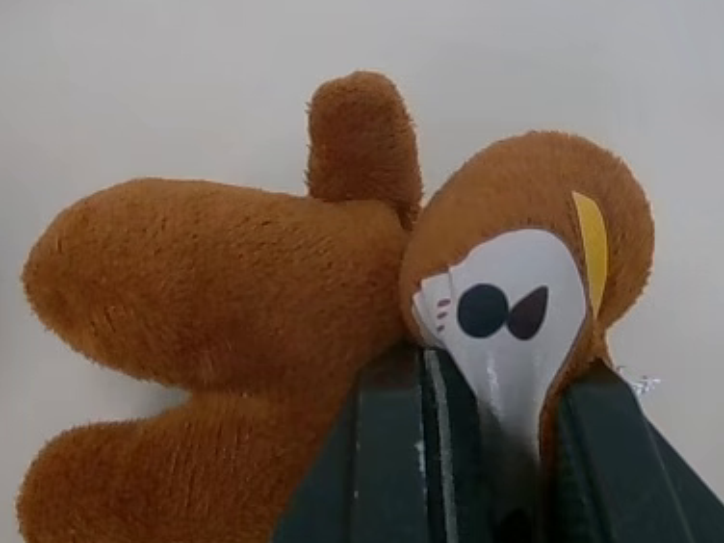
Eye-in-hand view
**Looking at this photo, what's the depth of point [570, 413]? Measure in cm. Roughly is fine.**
approx. 7 cm

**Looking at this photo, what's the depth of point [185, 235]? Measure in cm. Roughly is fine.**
approx. 10 cm

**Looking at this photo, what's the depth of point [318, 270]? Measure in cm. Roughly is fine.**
approx. 10 cm

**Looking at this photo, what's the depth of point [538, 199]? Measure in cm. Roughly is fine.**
approx. 9 cm

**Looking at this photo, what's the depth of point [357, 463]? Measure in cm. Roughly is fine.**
approx. 7 cm

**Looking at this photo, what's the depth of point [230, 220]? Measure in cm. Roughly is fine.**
approx. 11 cm

